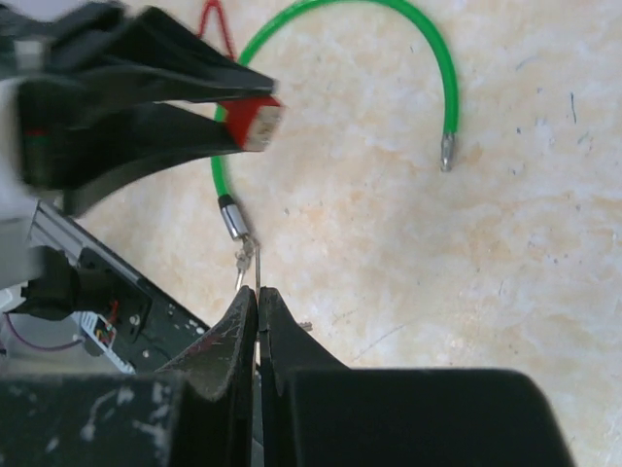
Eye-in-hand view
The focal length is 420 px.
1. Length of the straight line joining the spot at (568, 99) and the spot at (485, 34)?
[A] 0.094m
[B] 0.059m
A
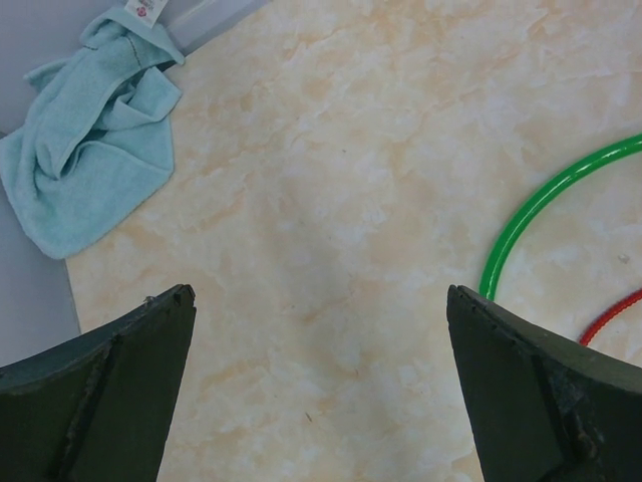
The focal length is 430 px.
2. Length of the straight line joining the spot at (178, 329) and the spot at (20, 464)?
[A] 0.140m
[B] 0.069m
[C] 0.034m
B
